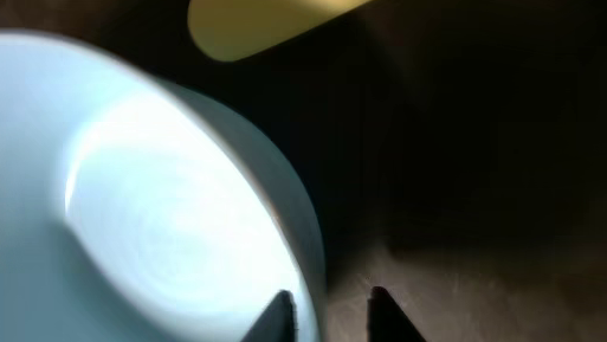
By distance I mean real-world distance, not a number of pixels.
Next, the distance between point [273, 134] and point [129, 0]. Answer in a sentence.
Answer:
The straight-line distance between point [273, 134] and point [129, 0] is 60 mm.
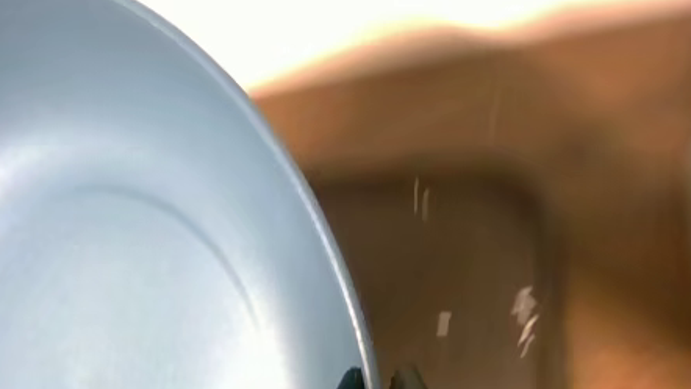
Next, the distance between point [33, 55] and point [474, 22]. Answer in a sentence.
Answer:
The straight-line distance between point [33, 55] and point [474, 22] is 293 mm.
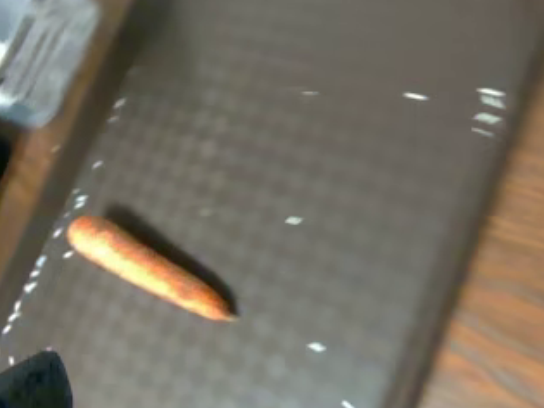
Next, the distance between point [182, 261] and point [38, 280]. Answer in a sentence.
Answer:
The straight-line distance between point [182, 261] and point [38, 280] is 121 mm.
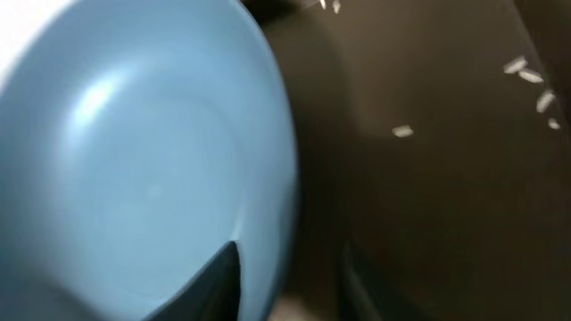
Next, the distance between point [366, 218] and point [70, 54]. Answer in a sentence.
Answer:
The straight-line distance between point [366, 218] and point [70, 54] is 193 mm.
